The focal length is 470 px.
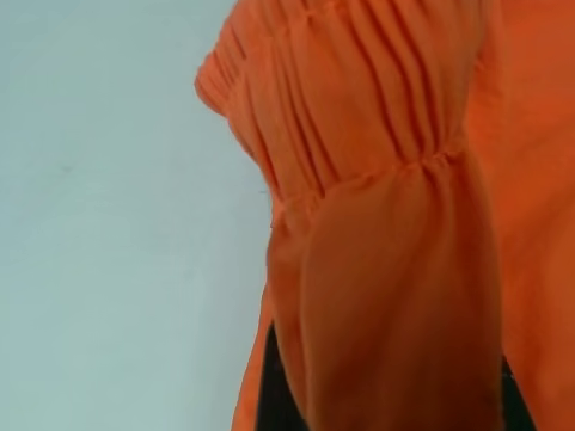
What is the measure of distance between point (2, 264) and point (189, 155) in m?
0.112

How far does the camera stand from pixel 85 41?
0.301 metres

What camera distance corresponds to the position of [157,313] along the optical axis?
0.221 metres

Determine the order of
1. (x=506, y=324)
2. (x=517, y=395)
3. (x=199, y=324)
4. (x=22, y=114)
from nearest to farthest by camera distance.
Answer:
1. (x=517, y=395)
2. (x=506, y=324)
3. (x=199, y=324)
4. (x=22, y=114)

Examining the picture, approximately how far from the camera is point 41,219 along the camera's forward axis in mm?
256

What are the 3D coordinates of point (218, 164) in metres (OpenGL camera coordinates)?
(-0.035, 0.026, -0.243)

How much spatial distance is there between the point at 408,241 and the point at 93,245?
0.196 metres

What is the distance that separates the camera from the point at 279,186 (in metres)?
0.095

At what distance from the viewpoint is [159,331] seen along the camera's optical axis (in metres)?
0.217

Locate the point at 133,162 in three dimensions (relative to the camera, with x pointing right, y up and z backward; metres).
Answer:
(-0.082, 0.028, -0.256)

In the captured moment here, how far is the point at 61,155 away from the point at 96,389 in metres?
0.131

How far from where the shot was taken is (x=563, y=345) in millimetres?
130

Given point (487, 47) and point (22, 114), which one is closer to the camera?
point (487, 47)

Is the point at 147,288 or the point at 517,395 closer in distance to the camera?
the point at 517,395

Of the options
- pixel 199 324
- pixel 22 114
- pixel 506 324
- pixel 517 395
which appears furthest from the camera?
pixel 22 114

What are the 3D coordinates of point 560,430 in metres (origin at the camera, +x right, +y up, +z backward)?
(0.073, -0.058, -0.122)

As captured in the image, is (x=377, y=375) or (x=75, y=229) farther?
(x=75, y=229)

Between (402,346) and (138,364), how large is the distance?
0.532 ft

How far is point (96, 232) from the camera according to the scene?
0.245 m

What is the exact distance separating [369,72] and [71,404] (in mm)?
205

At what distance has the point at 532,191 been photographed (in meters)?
0.146

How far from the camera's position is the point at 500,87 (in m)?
0.157

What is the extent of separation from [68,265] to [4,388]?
0.204ft
